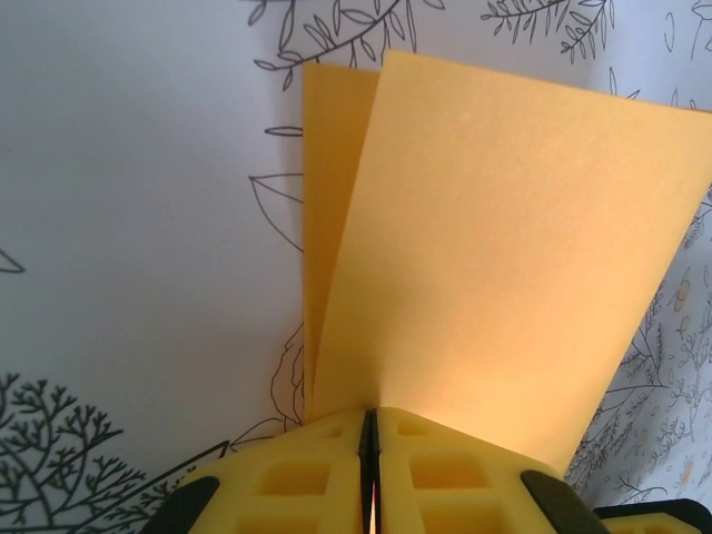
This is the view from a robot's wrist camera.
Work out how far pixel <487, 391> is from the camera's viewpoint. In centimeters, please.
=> 10.4 centimeters
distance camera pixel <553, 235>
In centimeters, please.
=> 9.5 centimeters
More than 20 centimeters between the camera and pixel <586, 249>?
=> no
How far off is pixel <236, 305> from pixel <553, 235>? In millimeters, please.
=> 68 millimeters
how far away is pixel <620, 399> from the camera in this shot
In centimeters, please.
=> 16.9 centimeters
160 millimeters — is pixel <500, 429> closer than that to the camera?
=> yes
